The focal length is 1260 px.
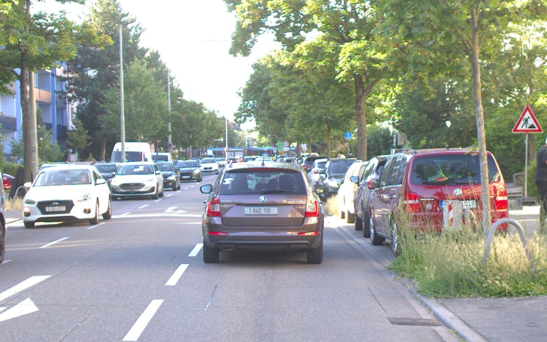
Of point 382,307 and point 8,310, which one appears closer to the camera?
point 8,310

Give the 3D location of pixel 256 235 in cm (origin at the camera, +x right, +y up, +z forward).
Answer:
(-22, -86, 1681)

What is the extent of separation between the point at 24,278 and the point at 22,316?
4.03 m

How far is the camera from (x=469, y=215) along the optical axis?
16732 mm

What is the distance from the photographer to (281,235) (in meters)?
16.8

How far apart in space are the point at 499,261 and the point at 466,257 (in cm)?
37

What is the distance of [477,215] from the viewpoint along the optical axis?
54.6 ft

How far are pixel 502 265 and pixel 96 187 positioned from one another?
1838cm

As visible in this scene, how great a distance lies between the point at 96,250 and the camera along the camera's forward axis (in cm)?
2076

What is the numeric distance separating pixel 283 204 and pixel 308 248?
68 centimetres

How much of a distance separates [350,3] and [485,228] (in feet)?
61.7

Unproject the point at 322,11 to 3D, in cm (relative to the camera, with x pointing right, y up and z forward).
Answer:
(124, 406, 3238)

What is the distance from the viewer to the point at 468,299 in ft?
44.9

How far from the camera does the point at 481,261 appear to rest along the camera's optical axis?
13908mm

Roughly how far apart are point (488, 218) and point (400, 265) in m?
2.26

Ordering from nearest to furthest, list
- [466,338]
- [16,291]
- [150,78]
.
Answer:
[466,338]
[16,291]
[150,78]

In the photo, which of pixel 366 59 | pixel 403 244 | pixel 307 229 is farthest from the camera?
pixel 366 59

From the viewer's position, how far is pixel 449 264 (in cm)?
1416

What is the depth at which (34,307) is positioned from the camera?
12.6 metres

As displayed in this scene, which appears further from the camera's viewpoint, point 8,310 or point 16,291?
point 16,291

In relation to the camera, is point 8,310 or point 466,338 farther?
point 8,310

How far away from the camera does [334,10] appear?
32506 millimetres

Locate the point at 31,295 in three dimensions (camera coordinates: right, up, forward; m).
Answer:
(-2.65, -1.36, 13.80)
